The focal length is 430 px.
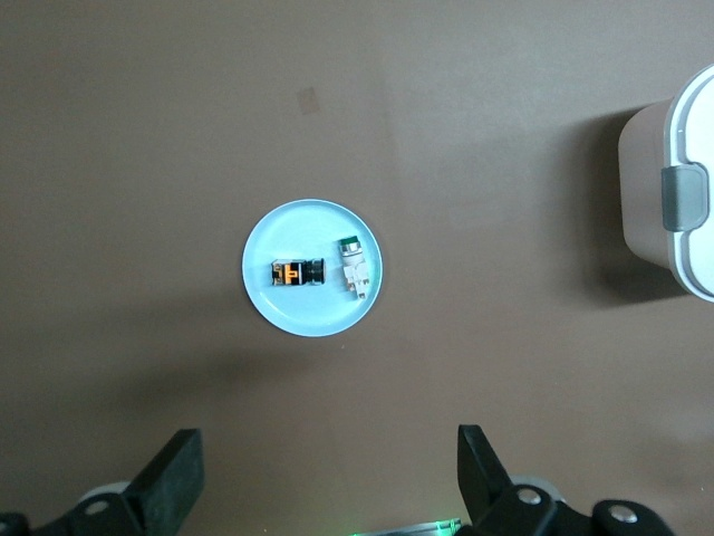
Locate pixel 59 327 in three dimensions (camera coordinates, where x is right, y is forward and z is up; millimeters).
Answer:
(-425, 606, -78)

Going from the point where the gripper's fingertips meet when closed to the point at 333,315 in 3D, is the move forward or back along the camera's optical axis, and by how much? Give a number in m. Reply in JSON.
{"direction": "forward", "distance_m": 0.432}

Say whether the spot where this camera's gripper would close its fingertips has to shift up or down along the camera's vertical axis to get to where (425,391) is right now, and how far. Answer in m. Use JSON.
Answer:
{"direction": "down", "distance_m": 0.108}

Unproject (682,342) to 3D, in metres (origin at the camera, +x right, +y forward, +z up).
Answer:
(0.455, 0.606, -0.098)

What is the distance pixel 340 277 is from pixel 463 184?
20.3 cm

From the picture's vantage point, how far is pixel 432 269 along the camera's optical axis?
0.589 metres

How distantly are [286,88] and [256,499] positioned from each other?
59.4cm

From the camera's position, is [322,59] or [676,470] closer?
[322,59]

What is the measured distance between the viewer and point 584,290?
1.945ft

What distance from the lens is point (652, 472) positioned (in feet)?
2.116

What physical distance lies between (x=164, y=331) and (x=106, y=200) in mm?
192

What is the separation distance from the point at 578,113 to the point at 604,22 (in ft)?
0.355

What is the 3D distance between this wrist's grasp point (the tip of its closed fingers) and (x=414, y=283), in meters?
0.439

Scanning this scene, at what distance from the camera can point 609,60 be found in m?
0.537

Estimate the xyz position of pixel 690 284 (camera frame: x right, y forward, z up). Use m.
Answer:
(0.339, 0.441, -0.012)

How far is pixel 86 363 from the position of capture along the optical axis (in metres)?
0.616

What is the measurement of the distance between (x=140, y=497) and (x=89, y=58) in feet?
1.990

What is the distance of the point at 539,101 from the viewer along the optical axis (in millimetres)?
546

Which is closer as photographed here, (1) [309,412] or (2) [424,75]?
(2) [424,75]

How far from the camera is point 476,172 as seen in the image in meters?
0.564

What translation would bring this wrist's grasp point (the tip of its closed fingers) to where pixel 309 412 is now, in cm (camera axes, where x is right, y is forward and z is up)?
(-6.4, 46.5, -14.1)

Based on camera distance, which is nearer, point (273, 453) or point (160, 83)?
point (160, 83)

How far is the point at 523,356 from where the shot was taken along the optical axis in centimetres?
61.1

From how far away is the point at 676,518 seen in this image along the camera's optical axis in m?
0.659

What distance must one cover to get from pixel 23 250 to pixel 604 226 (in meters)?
0.787
